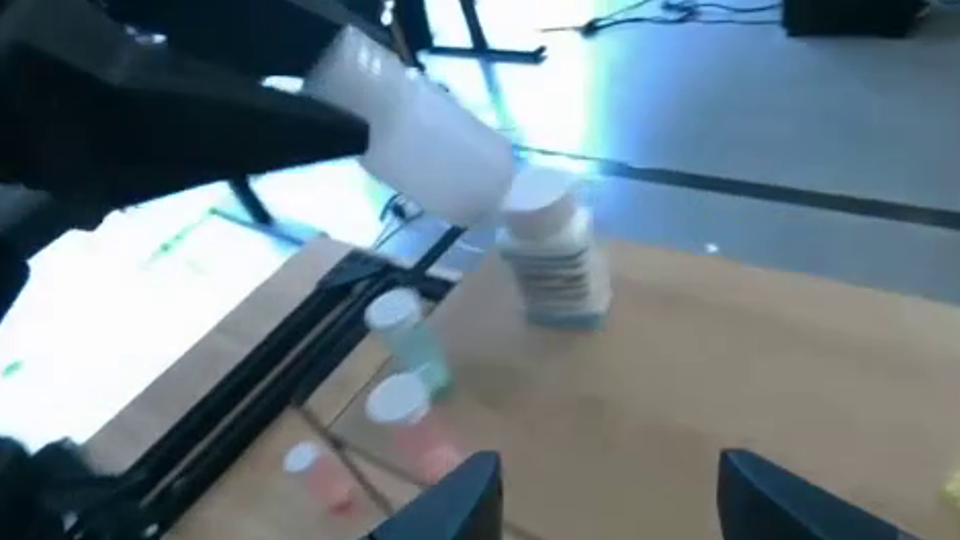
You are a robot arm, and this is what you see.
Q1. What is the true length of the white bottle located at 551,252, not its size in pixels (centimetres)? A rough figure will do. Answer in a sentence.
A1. Measured end to end, the white bottle located at 551,252 is approximately 9 cm.

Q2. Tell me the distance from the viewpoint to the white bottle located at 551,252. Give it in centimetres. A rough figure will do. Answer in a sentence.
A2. The depth at the white bottle located at 551,252 is 34 cm.

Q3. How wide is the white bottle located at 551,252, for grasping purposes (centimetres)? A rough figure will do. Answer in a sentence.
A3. To fit around the white bottle located at 551,252, the fingers should spread 5 cm.

